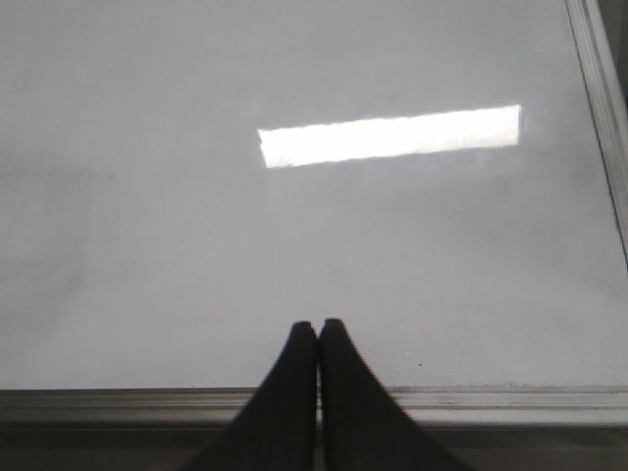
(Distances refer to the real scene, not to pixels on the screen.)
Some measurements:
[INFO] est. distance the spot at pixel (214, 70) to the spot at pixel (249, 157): 3 inches
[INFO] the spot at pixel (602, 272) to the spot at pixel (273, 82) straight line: 9 inches
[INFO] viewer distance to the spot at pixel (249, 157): 12 inches
